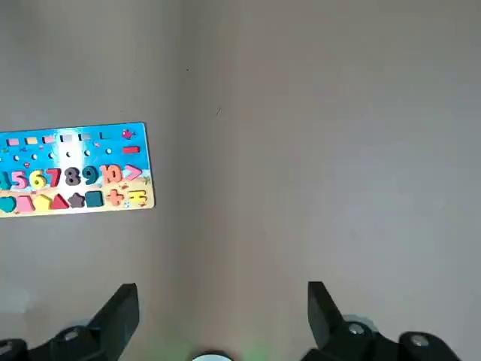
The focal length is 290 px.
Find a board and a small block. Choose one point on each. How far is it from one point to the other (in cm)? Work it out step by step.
Board: pixel (64, 171), depth: about 59.7 cm
Small block: pixel (94, 198), depth: about 60.8 cm
Gap in the image plane: about 8.2 cm
Depth gap = 60.8 - 59.7 = 1.1 cm
Total distance = sqrt(gap in the image plane^2 + depth gap^2) = sqrt(8.2^2 + 1.1^2) = 8.3 cm
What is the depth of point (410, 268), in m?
0.633
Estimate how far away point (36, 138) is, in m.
0.586
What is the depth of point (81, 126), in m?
0.583
